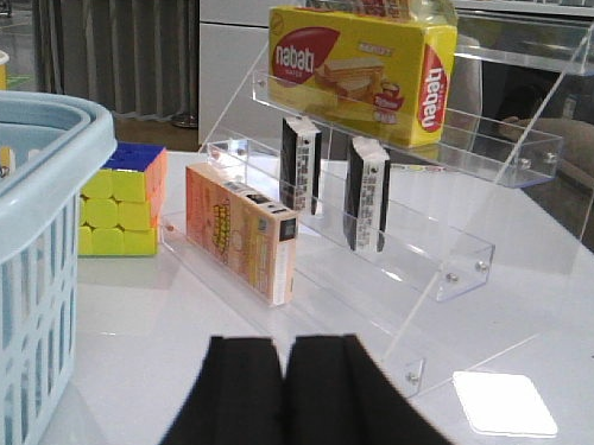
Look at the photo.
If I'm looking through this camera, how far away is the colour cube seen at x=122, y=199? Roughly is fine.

Roughly 54 centimeters.

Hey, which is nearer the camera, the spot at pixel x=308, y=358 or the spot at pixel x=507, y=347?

The spot at pixel x=308, y=358.

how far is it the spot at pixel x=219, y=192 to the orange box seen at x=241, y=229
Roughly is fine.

The distance is about 4 centimeters.

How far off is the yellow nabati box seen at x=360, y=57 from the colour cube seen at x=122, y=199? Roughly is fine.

25 centimeters or so.

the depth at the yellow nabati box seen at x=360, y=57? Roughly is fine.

48 centimeters from the camera.

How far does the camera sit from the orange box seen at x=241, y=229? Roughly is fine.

It's roughly 50 centimeters from the lens.

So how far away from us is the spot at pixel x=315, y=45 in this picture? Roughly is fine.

It's about 52 centimeters away.

